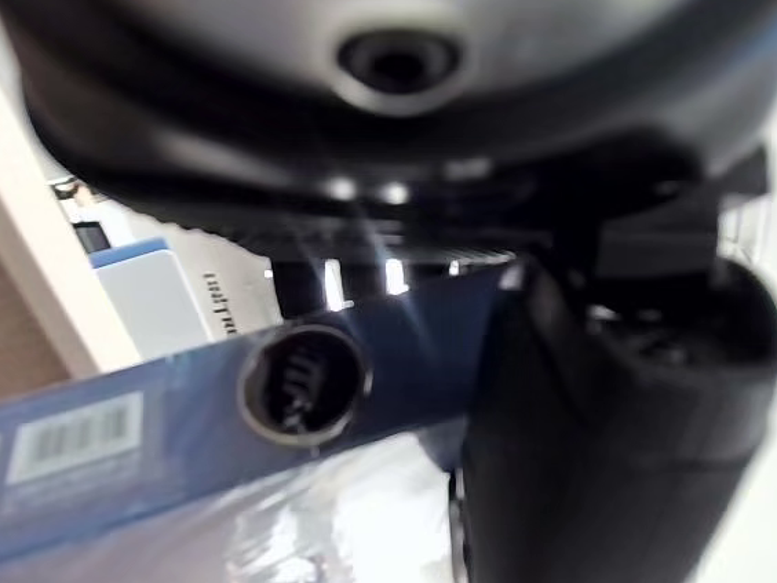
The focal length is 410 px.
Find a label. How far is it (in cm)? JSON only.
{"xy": [101, 430], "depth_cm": 7.3}
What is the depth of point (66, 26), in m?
0.04
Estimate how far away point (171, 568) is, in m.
0.08
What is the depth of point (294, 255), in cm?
6.4
